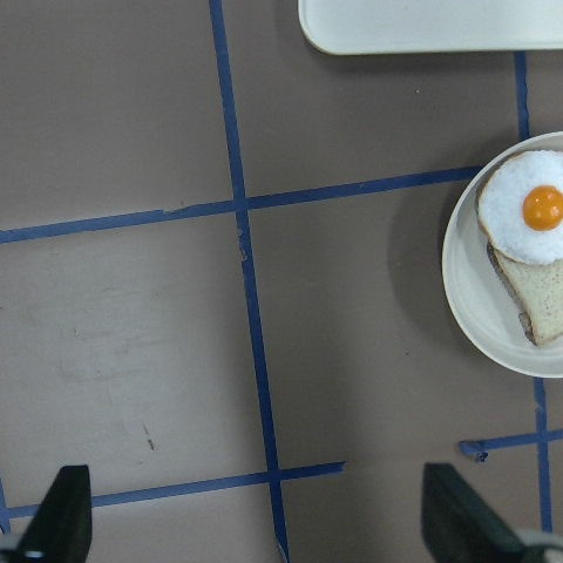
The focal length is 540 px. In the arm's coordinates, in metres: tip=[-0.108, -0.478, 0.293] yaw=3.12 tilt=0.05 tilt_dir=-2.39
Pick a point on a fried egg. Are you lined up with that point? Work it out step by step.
Fried egg: pixel (530, 198)
Going straight down, the gripper lands at: (215, 323)
Offset right in the picture ~ 0.248 m
Offset up in the picture ~ 0.096 m
Picture right, in the arm's axes = (cos(yaw), sin(yaw)) = (cos(3.12), sin(3.12)) = (-1.000, 0.022)
Picture up, in the arm's axes = (-sin(yaw), cos(yaw)) = (-0.022, -1.000)
Move = offset right * picture right + offset up * picture up = 0.248 * (-1.000, 0.022) + 0.096 * (-0.022, -1.000) = (-0.250, -0.091) m
New position = tip + move = (-0.108, -0.478) + (-0.250, -0.091) = (-0.358, -0.569) m
Length of the move = sqrt((-0.250)**2 + (-0.091)**2) = 0.266 m
Lined up (within 0.02 m)? 0.266 >= 0.02, so no
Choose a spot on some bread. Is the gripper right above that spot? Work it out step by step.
Bread: pixel (547, 292)
Going straight down, the gripper lands at: (215, 323)
Offset right in the picture ~ 0.273 m
Offset up in the picture ~ 0.021 m
Picture right, in the arm's axes = (cos(yaw), sin(yaw)) = (cos(3.12), sin(3.12)) = (-1.000, 0.022)
Picture up, in the arm's axes = (-sin(yaw), cos(yaw)) = (-0.022, -1.000)
Move = offset right * picture right + offset up * picture up = 0.273 * (-1.000, 0.022) + 0.021 * (-0.022, -1.000) = (-0.273, -0.015) m
New position = tip + move = (-0.108, -0.478) + (-0.273, -0.015) = (-0.381, -0.493) m
Length of the move = sqrt((-0.273)**2 + (-0.015)**2) = 0.273 m
Lined up (within 0.02 m)? 0.273 >= 0.02, so no
